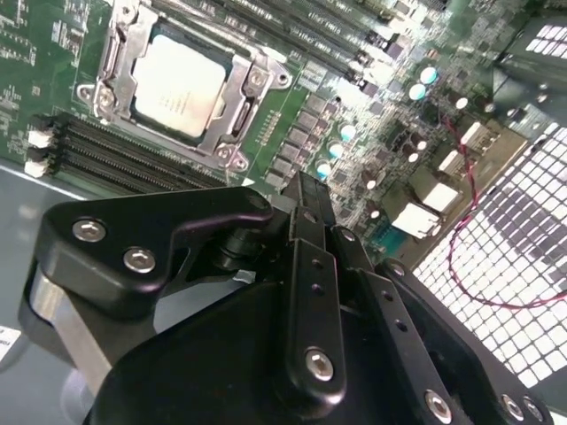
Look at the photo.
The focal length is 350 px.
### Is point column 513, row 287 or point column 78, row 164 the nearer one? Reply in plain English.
Point column 513, row 287.

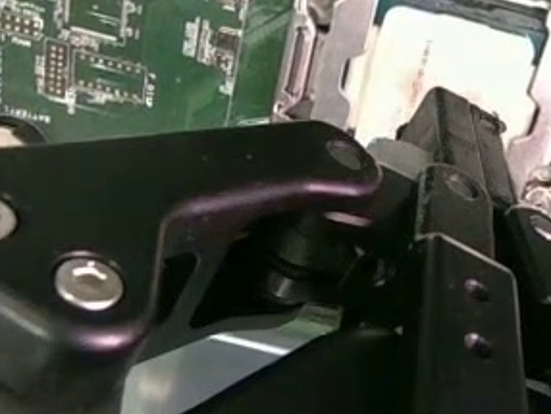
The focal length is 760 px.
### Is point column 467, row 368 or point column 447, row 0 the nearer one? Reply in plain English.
Point column 467, row 368.

